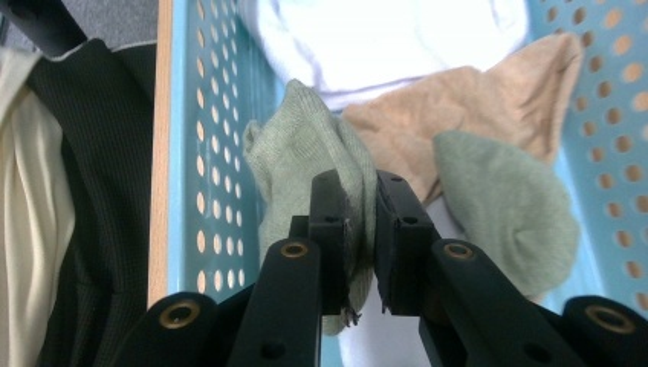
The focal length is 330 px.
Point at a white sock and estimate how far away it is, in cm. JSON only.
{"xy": [382, 38], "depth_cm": 20.8}
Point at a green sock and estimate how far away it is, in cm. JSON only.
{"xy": [306, 146], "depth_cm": 11.7}
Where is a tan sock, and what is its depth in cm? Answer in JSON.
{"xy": [489, 100], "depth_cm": 18.9}
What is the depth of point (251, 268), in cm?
18.4
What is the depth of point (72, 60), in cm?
25.9
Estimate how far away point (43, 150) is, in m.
0.214
